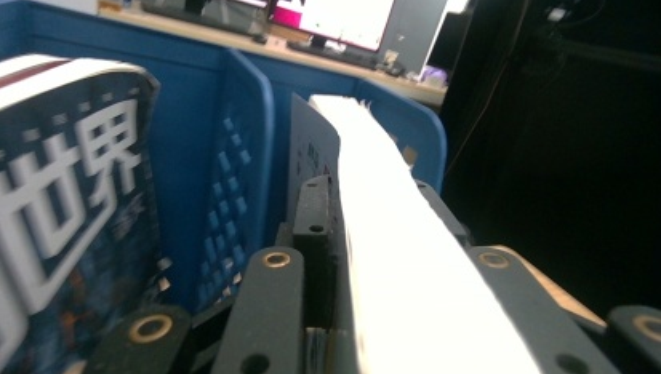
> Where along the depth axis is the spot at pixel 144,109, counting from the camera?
~5.9 inches
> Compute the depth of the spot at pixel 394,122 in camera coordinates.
~7.4 inches
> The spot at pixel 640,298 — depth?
~43.7 inches
